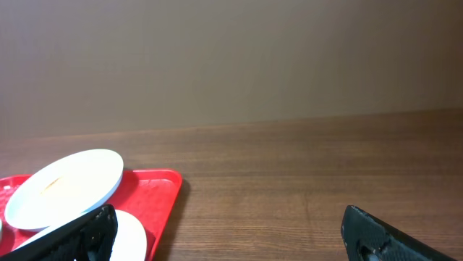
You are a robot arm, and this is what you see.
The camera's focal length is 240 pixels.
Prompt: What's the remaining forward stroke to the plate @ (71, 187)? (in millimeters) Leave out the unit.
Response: 270

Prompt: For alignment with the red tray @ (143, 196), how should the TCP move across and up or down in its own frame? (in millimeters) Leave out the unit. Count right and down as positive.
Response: (-145, 193)

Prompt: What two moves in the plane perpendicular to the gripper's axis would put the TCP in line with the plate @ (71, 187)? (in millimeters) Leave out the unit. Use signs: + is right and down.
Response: (-292, 202)

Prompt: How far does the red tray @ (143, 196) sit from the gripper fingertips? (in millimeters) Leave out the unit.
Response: 337

